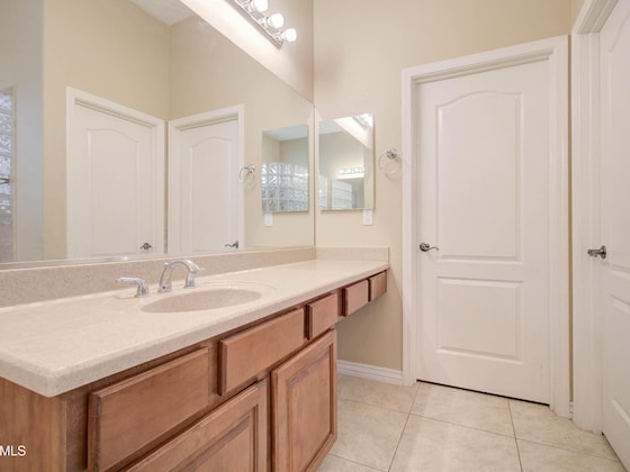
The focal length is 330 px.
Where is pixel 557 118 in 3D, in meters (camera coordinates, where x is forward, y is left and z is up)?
(1.77, -1.28, 0.62)

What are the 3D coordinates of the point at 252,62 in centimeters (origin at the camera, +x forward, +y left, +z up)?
(183, 35, 98)

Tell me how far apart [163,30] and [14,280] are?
3.55 ft

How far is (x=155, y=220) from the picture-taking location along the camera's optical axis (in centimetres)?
130

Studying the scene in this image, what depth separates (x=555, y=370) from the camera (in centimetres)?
179

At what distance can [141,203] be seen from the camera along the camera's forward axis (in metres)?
1.26

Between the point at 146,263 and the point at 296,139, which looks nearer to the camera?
the point at 146,263

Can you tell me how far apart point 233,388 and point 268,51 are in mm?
1898

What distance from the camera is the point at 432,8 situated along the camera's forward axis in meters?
2.03

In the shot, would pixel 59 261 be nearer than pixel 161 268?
Yes

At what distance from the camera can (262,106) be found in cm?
194

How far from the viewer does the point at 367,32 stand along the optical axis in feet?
7.25

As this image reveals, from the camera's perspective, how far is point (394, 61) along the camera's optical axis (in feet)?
6.98

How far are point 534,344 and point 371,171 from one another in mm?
1389

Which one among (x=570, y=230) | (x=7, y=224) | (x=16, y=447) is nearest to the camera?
(x=16, y=447)

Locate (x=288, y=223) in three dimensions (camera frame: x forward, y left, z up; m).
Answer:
(2.15, 0.18, 0.08)

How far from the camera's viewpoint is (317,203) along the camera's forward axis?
94.1 inches

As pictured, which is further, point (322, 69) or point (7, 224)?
point (322, 69)

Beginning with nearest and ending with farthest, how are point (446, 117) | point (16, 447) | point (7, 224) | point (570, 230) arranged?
point (16, 447) → point (7, 224) → point (570, 230) → point (446, 117)

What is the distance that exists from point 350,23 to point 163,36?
144cm

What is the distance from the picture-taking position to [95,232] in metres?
1.10

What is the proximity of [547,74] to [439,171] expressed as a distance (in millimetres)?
734

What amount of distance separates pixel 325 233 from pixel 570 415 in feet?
5.53
